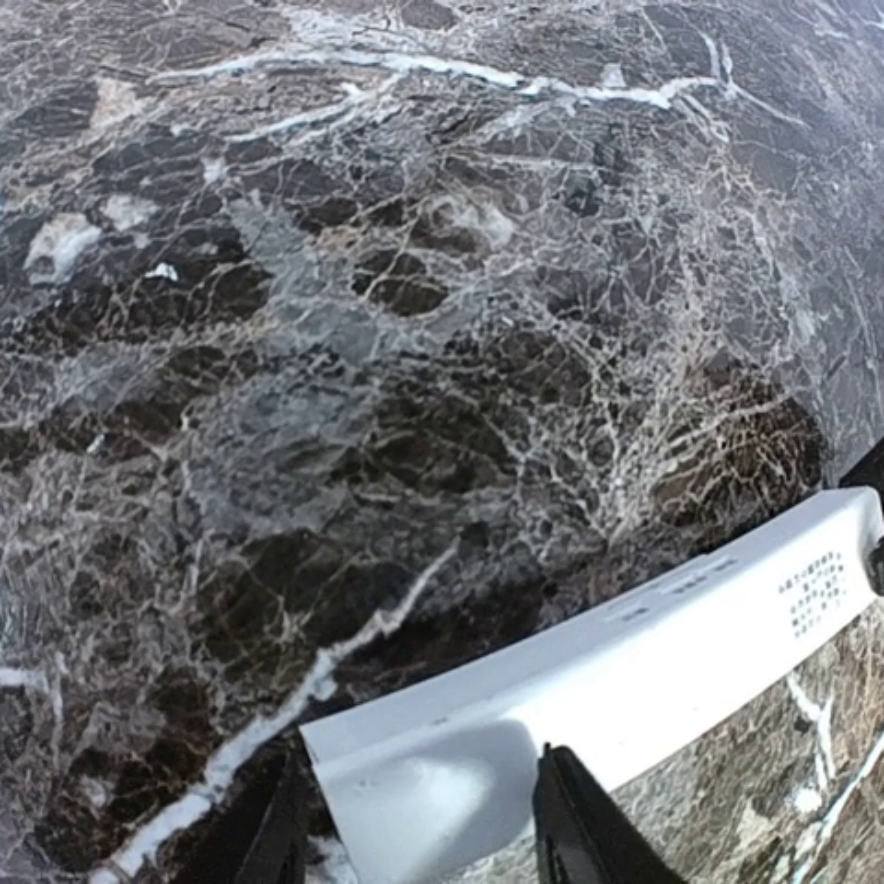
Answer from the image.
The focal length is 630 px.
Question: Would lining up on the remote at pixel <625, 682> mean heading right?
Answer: yes

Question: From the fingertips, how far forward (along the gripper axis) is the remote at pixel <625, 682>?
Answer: about 14 mm

